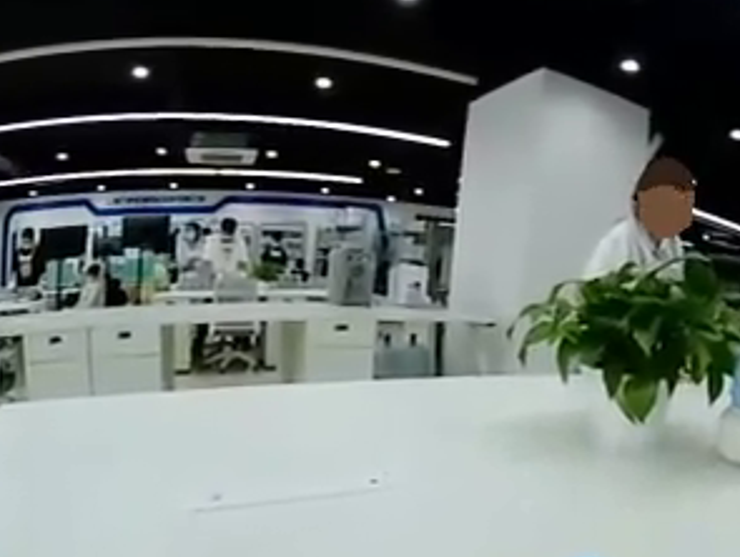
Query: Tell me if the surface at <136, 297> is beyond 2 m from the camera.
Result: Yes.
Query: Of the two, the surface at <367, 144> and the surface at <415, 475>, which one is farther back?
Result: The surface at <367, 144>.
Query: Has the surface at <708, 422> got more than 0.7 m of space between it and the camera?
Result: Yes.
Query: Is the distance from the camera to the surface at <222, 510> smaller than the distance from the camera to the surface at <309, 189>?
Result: Yes.
